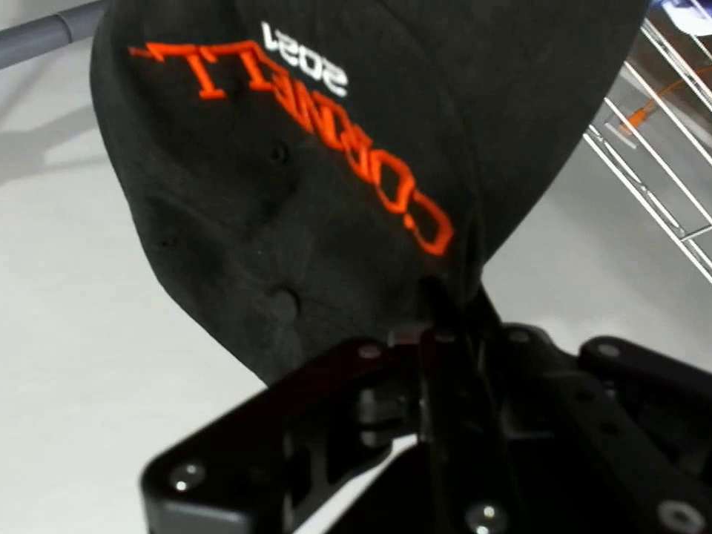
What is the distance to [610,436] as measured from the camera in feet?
0.28

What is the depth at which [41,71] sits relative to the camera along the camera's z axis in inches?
25.29

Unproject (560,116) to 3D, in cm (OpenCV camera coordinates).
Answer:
(5.7, -4.2, 15.3)

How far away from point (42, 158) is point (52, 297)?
0.540 ft

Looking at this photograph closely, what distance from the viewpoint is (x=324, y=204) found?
0.593ft

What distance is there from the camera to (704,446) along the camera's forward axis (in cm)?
10.4

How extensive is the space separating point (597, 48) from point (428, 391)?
0.363 ft

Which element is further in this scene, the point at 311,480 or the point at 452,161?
the point at 452,161

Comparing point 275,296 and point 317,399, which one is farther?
point 275,296

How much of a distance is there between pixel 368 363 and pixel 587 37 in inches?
4.25

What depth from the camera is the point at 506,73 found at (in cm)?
14.8

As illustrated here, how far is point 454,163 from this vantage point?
15.2 cm

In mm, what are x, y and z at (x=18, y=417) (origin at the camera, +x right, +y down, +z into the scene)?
(-298, 133, 480)

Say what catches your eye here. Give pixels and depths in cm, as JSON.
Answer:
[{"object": "black cap", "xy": [234, 222], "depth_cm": 19.4}]

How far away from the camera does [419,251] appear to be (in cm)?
16.4

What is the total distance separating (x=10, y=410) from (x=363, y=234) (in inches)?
17.87

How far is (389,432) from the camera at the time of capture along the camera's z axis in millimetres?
125

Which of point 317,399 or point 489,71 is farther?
point 489,71
